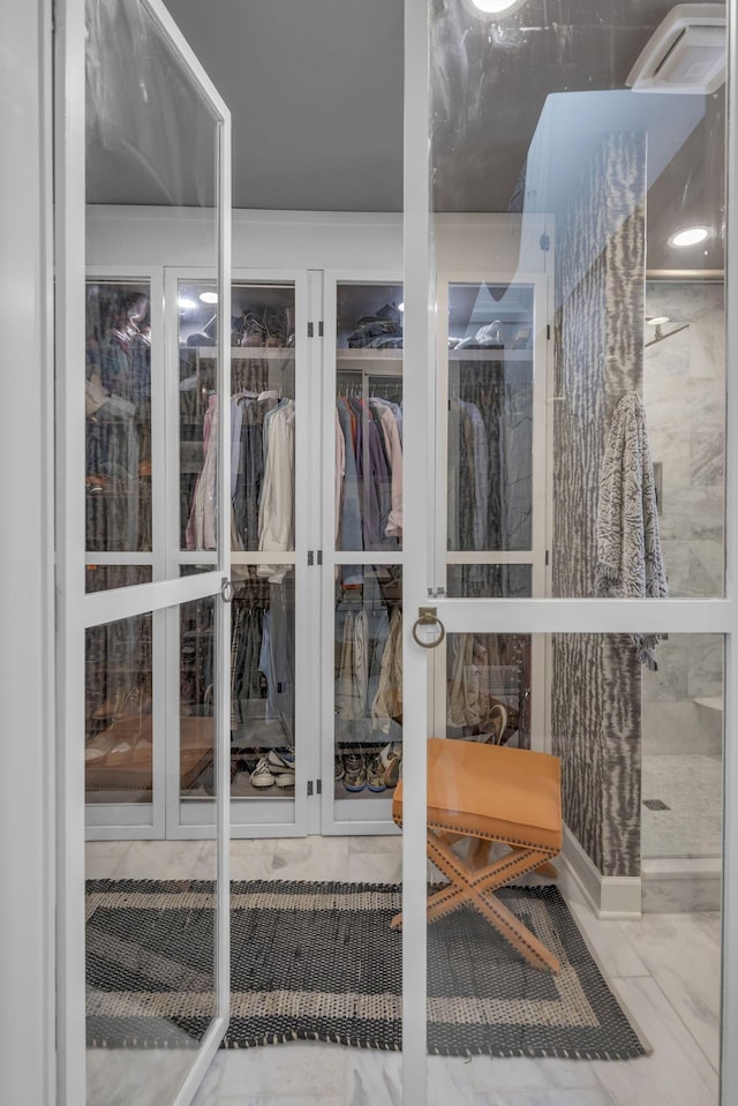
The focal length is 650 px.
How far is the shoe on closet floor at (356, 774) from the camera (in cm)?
290.2
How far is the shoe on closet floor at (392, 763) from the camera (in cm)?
289.5
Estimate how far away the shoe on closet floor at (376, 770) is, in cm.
290.2
